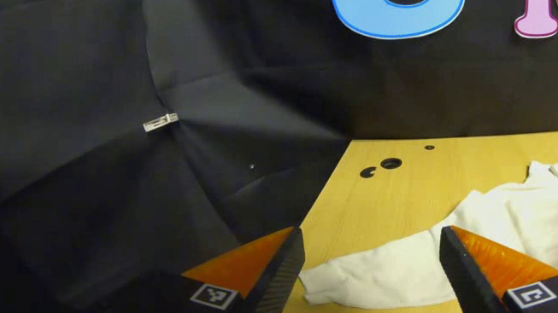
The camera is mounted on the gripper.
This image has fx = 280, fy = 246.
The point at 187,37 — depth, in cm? About 65.6 centimeters from the camera.
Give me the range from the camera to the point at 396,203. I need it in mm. That's 516 millimeters.
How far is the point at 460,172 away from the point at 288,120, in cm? About 48.3 centimeters, straight-line.
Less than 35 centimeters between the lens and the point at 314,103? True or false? false
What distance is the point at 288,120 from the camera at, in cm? Its depth is about 77.2 centimeters.
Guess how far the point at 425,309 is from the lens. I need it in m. The camera is 0.287 meters from the point at 425,309.
